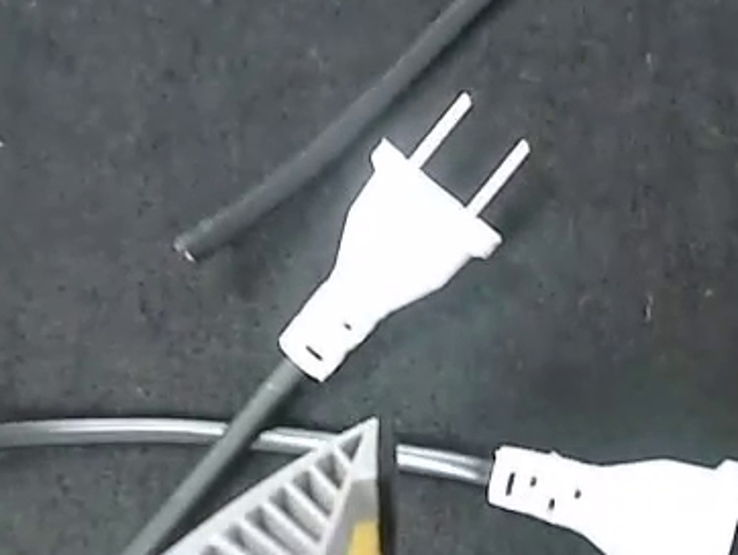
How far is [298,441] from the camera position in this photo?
0.156 metres

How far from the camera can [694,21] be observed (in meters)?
0.153

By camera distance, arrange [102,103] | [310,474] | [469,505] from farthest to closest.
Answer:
1. [102,103]
2. [469,505]
3. [310,474]

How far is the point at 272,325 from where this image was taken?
6.34 inches

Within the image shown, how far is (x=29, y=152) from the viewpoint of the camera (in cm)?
17.3

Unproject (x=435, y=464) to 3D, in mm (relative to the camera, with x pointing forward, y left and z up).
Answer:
(151, -11, -31)

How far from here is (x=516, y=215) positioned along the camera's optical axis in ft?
0.509

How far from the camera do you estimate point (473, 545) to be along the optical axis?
5.90 inches

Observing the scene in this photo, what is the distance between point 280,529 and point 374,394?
0.052 meters

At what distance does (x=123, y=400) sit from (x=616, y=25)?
10.6 centimetres

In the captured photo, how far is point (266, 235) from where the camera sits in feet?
0.534

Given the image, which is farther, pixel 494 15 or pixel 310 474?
pixel 494 15

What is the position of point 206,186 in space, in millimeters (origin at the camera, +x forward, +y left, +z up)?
(166, 28, 16)

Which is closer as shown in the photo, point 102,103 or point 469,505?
point 469,505

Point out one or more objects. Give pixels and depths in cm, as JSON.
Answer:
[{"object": "white two-prong plug", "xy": [628, 515], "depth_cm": 14.1}]

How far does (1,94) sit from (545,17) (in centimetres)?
9.9

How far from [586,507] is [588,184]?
0.053 m

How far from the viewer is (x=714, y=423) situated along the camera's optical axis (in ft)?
0.476
